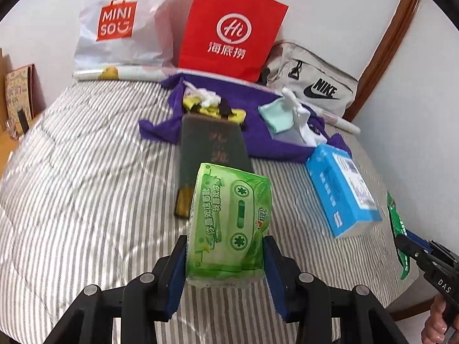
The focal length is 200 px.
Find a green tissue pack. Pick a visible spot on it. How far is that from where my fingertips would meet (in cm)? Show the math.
Where the fingertips would meet: at (225, 241), depth ~ 13.1 cm
Green tissue pack: at (231, 203), depth ~ 11.4 cm
Forward = object depth - fingertip depth = 11.4 - 13.1 = -1.7 cm
Right of the fingertips ~ 0.4 cm
Down from the fingertips ~ -2.7 cm
Total distance = sqrt(forward**2 + right**2 + down**2) = sqrt((-1.7)**2 + 0.4**2 + (-2.7)**2) = 3.2 cm
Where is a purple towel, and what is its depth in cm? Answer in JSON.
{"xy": [240, 96], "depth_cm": 41.6}
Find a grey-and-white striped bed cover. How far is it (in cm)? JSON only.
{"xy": [81, 206], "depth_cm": 18.1}
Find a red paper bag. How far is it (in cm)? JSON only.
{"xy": [233, 24], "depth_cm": 34.5}
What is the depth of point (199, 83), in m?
0.375
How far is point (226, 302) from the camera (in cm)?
17.6
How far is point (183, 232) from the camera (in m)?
0.206
